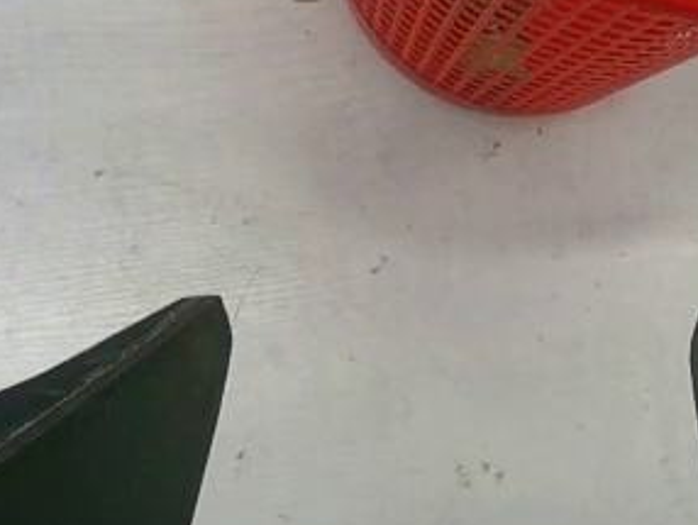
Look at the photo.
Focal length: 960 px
For this image, determine the depth of the surface at (x=220, y=162). (in inches) Leave out the unit.
17.2

Along the viewing direction, how far away is the surface at (x=294, y=509) (inches)? Leave out the unit.
16.6

Say how far the surface at (x=294, y=509) is from the surface at (x=491, y=133). (in inches) Leave out the unit.
7.7

What is the distance between the camera and the surface at (x=491, y=133) (inches)? Leave out the unit.
18.1

How far does the camera sit from the surface at (x=399, y=523) (inches)? Leave out the unit.
16.8

How far is the surface at (x=381, y=184) from where the picture was taken (inches)? Leave out the unit.
17.6

How far is the surface at (x=486, y=406) from me, looking through this camera (inches)? Leave out the unit.
17.3

Can you tell how far the surface at (x=438, y=213) is from the camera (inches)? Leave out the unit.
17.7

